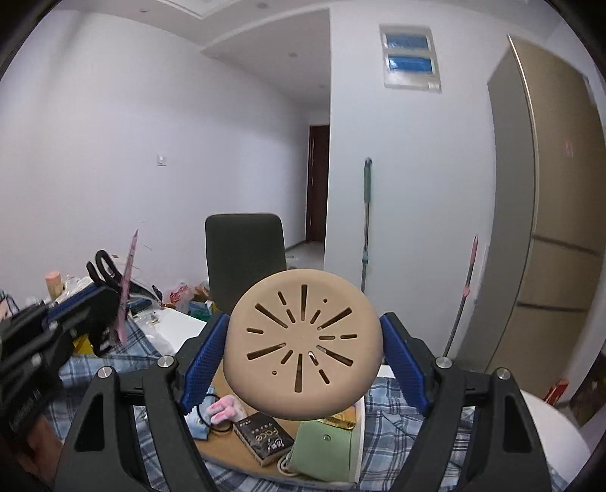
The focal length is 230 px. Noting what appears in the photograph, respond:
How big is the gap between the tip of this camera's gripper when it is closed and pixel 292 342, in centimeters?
2.7

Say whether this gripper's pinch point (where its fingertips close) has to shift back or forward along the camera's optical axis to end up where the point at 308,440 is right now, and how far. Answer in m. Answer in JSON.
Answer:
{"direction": "forward", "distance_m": 0.058}

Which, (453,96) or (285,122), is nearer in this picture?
(453,96)

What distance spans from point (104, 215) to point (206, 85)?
4.873 feet

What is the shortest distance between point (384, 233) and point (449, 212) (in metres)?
0.38

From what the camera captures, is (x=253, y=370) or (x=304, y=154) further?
(x=304, y=154)

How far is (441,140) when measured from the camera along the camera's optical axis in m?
0.95

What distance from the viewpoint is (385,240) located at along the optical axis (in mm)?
1212

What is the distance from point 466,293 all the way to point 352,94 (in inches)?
46.20

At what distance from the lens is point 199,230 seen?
203.7cm

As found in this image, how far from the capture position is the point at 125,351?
252mm

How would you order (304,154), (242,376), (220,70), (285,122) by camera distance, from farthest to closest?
1. (304,154)
2. (285,122)
3. (220,70)
4. (242,376)

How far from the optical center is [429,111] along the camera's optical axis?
0.94 metres

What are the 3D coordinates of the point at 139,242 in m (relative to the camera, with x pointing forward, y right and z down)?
(1.449, -1.223, -0.080)

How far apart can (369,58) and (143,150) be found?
1.65m

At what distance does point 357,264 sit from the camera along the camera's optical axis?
4.295 ft

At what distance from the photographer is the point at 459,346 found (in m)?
1.13

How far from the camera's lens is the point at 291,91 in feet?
9.15

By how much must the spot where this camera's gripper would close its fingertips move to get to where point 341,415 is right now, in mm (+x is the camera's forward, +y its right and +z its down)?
(99, 47, 160)

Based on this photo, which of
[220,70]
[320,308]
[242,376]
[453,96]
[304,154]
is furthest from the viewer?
[304,154]

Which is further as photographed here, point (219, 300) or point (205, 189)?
point (205, 189)

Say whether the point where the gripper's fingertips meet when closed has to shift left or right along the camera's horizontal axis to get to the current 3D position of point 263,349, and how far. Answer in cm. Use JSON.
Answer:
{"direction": "left", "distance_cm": 1.9}

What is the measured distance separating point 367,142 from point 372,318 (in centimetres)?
124.4

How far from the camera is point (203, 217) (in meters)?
2.06

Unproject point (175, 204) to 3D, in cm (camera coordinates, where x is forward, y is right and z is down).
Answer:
(172.2, -106.1, -40.3)

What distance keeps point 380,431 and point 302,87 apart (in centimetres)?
349.1

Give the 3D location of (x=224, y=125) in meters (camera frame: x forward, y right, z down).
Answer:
(2.025, -0.791, -1.300)
